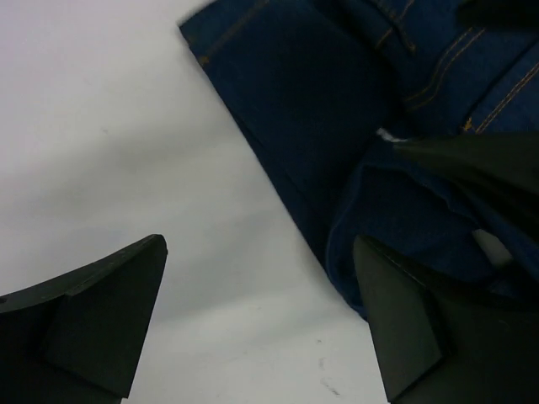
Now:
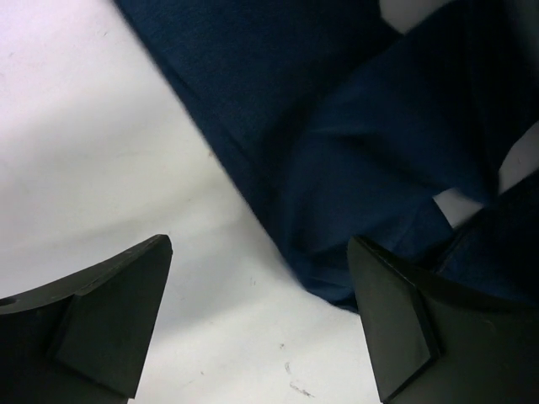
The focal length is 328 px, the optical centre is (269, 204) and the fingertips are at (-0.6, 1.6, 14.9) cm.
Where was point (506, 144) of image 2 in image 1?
out of view
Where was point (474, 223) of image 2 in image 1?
[512, 266]
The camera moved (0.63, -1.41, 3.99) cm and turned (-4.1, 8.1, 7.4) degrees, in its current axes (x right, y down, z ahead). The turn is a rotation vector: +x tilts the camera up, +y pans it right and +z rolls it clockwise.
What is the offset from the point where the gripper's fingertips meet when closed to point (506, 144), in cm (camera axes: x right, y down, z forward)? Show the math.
In image 1: out of view, so can't triangulate
Depth by eye ≈ 21.5 cm
Right of the camera ≈ 15.9 cm
Down from the camera ≈ -4.0 cm
Offset = (right, down, depth) − fingertips = (15.9, -4.0, 21.5) − (-0.6, 1.6, 14.9) = (16.5, -5.6, 6.6) cm
Between the fingers? no
